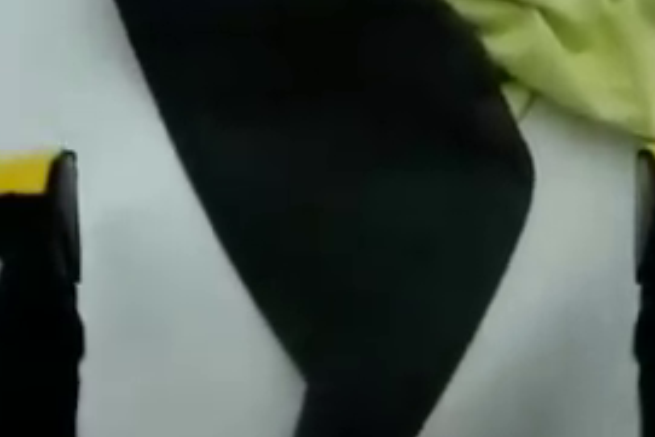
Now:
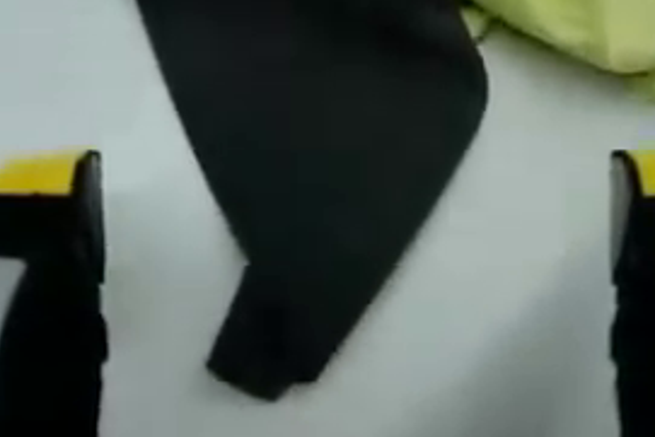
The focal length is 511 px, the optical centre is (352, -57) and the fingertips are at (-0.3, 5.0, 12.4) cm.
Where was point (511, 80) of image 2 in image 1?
[555, 160]
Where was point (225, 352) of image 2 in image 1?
out of view
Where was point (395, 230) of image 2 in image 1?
[449, 347]
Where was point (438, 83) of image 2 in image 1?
[482, 174]
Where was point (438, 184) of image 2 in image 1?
[488, 292]
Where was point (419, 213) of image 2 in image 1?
[471, 327]
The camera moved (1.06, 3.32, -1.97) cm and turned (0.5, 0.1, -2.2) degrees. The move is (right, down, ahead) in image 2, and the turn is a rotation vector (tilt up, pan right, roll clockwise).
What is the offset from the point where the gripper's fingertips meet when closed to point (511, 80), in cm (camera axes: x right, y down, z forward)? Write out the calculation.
Same point in image 1: (555, 160)
Lens distortion: too large to triangulate
Estimated depth ≈ 19.7 cm
Right of the camera ≈ 6.5 cm
Down from the camera ≈ 5.6 cm
Offset = (right, down, depth) − fingertips = (6.5, 5.6, 19.7) − (-0.3, 5.0, 12.4) = (6.8, 0.6, 7.3) cm
Would closing now pinch that exact spot? no
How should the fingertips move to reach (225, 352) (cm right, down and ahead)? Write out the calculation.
Same point in image 1: out of view, so can't triangulate
Estimated depth ≈ 9.8 cm
Right of the camera ≈ -3.3 cm
Down from the camera ≈ 10.7 cm
Offset = (right, down, depth) − fingertips = (-3.3, 10.7, 9.8) − (-0.3, 5.0, 12.4) = (-3.0, 5.7, -2.6) cm
Would closing now pinch that exact spot? no
